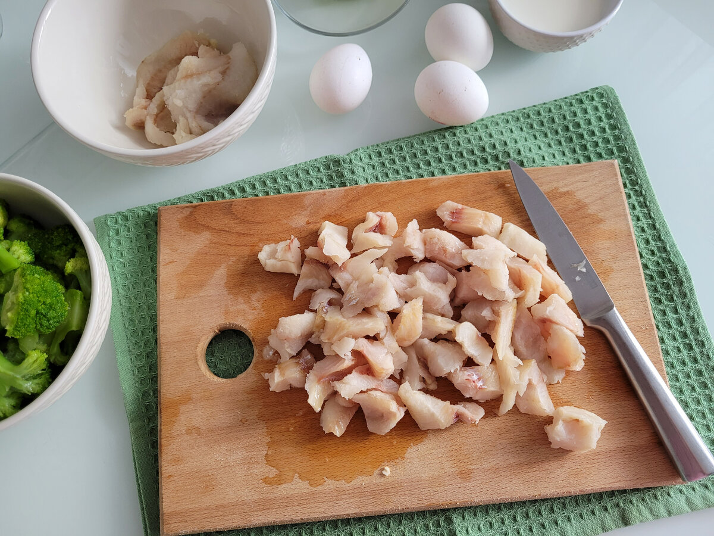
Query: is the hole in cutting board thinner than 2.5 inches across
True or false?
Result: true
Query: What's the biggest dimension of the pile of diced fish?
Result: roughly 8 inches
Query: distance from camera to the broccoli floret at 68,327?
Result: roughly 21 inches
